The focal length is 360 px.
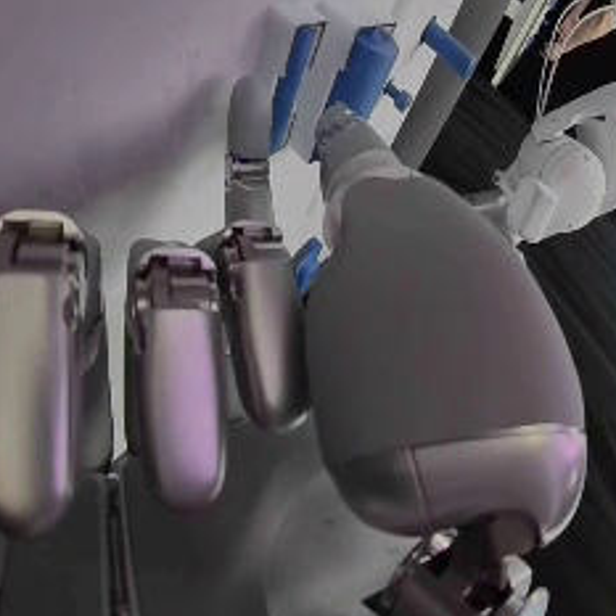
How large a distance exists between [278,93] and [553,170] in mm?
334

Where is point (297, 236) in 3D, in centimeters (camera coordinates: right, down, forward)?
(-1.0, -5.2, 32.4)

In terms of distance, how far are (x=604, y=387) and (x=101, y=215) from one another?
76.25 inches

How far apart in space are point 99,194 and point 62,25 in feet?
0.169

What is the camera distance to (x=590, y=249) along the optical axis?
1.742m

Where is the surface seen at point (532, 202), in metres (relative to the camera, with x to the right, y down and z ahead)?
(0.237, -0.078, 0.326)

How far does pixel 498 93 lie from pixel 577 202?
2292 mm

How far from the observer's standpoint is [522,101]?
6.595 feet

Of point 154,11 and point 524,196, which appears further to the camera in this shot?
point 524,196

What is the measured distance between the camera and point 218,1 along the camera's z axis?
90 millimetres

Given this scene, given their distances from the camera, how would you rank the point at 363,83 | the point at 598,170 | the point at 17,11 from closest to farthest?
the point at 17,11 → the point at 363,83 → the point at 598,170

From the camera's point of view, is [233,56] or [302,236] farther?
[302,236]

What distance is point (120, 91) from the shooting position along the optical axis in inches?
3.36

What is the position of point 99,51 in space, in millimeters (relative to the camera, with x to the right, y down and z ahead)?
(-55, -50, 72)

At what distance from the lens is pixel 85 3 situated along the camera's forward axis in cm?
6.0

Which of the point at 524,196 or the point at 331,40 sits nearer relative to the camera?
the point at 331,40

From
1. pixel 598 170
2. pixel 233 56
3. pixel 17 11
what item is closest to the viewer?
pixel 17 11

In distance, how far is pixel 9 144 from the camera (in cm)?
6.7

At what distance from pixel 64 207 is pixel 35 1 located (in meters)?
0.056

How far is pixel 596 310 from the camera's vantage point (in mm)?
1535

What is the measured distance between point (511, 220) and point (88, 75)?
1.326 ft

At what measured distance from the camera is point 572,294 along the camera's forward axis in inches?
58.73

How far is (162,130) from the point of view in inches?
4.32
